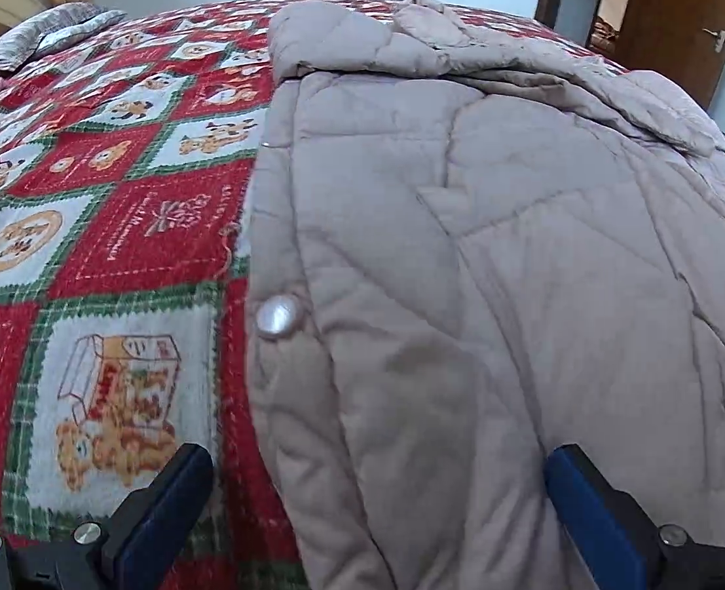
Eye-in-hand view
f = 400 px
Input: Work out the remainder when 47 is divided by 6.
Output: The remainder is 5.
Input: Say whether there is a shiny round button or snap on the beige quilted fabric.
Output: Yes, there is.
Input: I'd like the distance from the camera to the red teddy-bear bedspread located at x=47, y=273. Use cm. A rough figure will do.
Output: about 14 cm
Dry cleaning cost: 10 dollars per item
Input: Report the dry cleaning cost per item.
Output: Dry cleaning costs 10 dollars per item.
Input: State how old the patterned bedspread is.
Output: Can't tell from the photo.
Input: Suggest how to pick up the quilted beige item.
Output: Pinch a loose edge and lift gently.
